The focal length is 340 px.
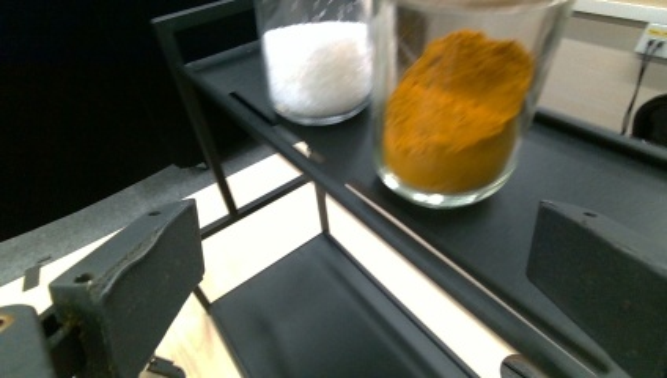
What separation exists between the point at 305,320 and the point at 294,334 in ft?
0.073

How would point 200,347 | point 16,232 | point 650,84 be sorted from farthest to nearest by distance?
point 16,232, point 650,84, point 200,347

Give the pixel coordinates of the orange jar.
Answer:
(456, 118)

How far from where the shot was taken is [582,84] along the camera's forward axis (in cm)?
119.9

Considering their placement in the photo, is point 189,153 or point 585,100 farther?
point 189,153

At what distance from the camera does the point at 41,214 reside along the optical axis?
130.2 centimetres

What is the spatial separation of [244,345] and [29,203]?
4.374ft

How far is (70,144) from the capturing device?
125.0 centimetres

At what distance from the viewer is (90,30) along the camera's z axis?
112.4cm

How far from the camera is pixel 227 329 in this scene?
42.7cm

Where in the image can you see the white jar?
(315,66)

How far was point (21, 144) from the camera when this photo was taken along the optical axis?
1.157 meters

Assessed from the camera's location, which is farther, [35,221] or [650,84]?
[35,221]

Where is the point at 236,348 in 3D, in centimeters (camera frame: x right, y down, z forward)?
(-11.5, 19.2, 40.8)

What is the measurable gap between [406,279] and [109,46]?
1282mm

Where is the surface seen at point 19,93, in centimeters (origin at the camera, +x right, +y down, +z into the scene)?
(-100.9, -30.5, 109.5)

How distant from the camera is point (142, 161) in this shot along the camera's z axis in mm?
1455

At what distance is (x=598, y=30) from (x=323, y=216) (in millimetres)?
1180

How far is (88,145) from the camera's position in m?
1.292
